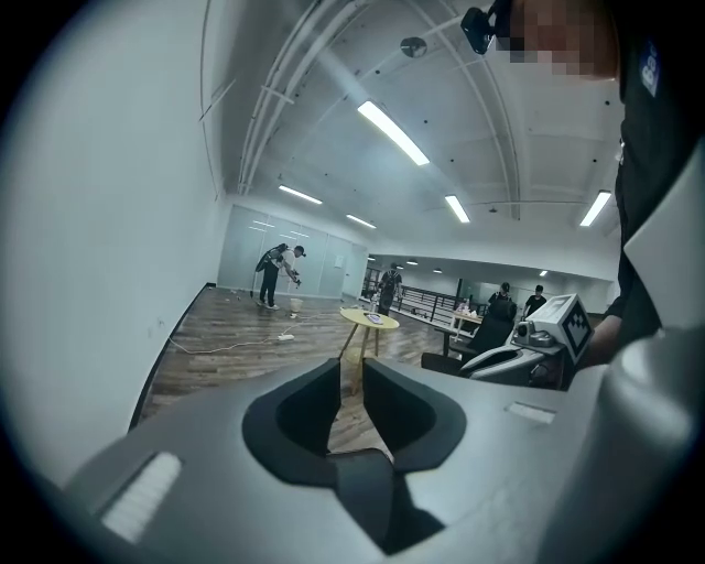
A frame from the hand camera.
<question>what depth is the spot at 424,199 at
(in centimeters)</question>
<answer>392 centimetres.</answer>
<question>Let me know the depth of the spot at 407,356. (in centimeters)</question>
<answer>230 centimetres.</answer>
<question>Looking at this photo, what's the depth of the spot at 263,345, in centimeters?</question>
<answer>183 centimetres.</answer>
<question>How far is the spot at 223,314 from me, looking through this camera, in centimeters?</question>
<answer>232 centimetres.</answer>
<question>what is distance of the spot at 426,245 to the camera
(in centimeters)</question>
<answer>460 centimetres.</answer>
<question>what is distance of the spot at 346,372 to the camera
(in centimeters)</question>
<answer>167 centimetres.</answer>
